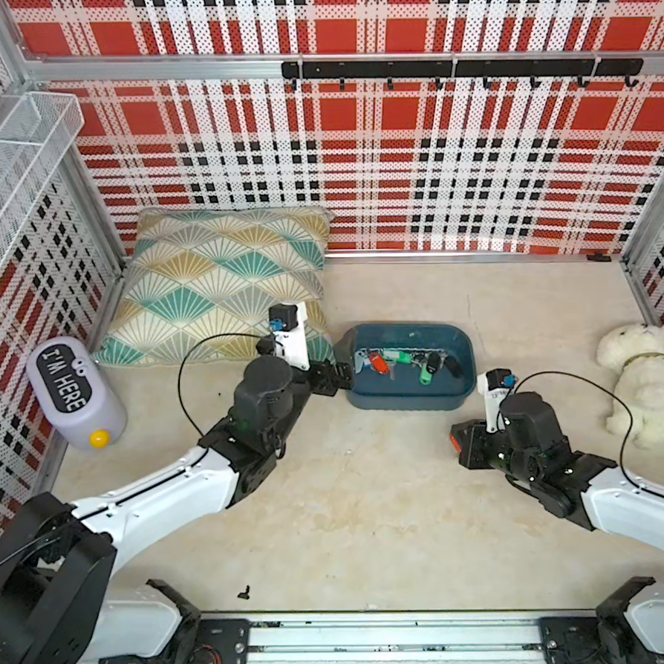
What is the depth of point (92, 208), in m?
1.13
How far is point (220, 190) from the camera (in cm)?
116.0
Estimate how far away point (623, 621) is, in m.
0.64
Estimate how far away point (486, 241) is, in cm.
127.6
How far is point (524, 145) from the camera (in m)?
1.07
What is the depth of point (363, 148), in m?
1.08
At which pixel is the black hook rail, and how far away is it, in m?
(582, 69), 0.934 m
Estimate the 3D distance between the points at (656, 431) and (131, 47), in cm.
109.0
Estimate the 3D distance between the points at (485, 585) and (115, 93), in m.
1.02
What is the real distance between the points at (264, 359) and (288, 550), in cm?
36.4
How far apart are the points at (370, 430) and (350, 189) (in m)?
0.51
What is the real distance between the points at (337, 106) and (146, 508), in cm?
76.8
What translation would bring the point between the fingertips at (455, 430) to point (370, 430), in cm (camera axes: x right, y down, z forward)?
-13.8, 1.7, 7.6
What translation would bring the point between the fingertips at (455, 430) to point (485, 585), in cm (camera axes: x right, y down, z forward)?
2.8, 21.1, -8.7
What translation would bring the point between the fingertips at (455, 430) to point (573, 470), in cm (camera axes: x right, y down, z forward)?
9.8, -0.4, -23.6
